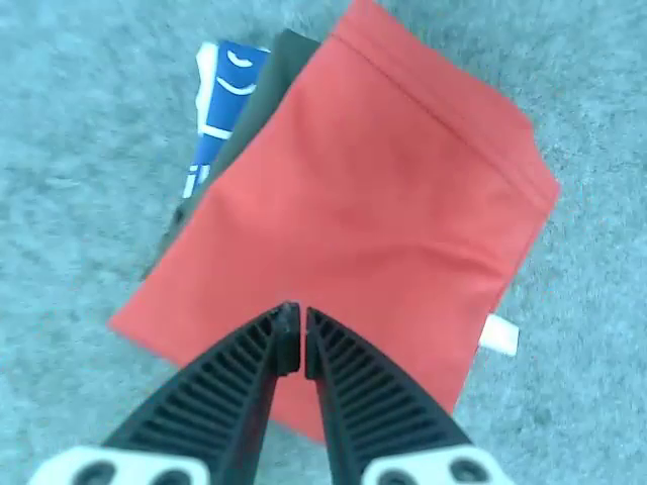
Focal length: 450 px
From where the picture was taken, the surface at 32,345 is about 263 millimetres away.
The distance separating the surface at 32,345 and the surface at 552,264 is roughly 327 millimetres.
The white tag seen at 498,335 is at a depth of 301 millimetres.
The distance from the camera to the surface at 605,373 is 320 millimetres.
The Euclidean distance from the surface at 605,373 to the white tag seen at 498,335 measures 89 millimetres.
